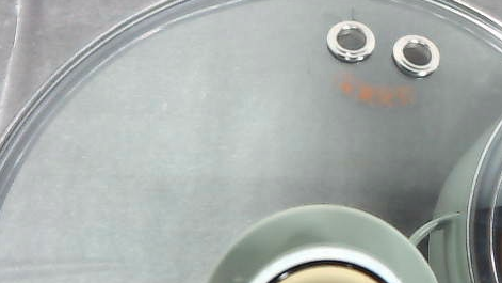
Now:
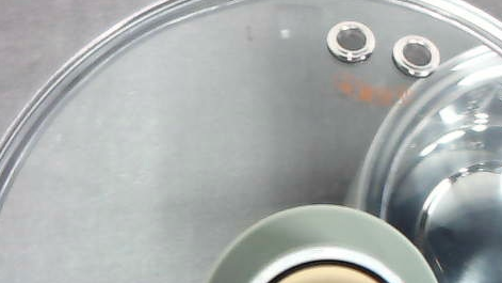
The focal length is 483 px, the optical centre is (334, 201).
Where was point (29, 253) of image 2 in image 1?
[130, 213]
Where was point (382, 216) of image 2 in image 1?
[492, 213]
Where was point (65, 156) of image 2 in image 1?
[170, 124]
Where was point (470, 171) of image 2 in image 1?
out of view
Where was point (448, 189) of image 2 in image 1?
out of view
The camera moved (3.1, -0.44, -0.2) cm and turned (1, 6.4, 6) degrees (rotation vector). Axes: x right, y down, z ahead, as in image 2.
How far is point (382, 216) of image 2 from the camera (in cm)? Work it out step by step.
Same point in image 1: (492, 213)
Lens distortion: small
With the camera's turn undone = (492, 213) rotated by (-1, -6.4, -6) degrees = (435, 208)
Parallax in x = 435 - 382 = 53 px
Pixels from centre = 435 - 334 = 101 px
Depth = (focal length * move right - pixels from centre * move ahead) / parallax = (483 * 3.1 - 101 * (-0.2)) / 53 = (1497.3 - (-20.2)) / 53 = 1517.5 / 53 = 28.6 cm
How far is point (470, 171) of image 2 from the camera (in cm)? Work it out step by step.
Same point in image 1: out of view, so can't triangulate
Estimated depth ~ 38.1 cm
